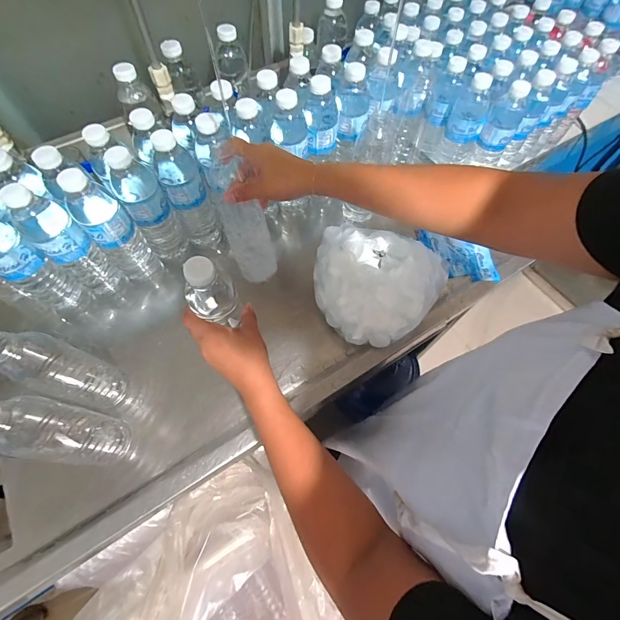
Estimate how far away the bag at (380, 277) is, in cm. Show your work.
Endpoints: (312, 278), (448, 278)
Real size ~ 22.0 cm
Size in the image = 448 - 312 = 136 px
Focal length ~ 330 px
Depth = focal length * real size / size in the image = 330 * 22.0 / 136 = 53.4 cm
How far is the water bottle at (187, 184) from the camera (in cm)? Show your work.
Endpoints: (157, 129), (219, 254)
Real size ~ 22.4 cm
Size in the image = sqrt((219 - 157)**2 + (254 - 129)**2) = 140 px
Depth = focal length * real size / size in the image = 330 * 22.4 / 140 = 52.8 cm
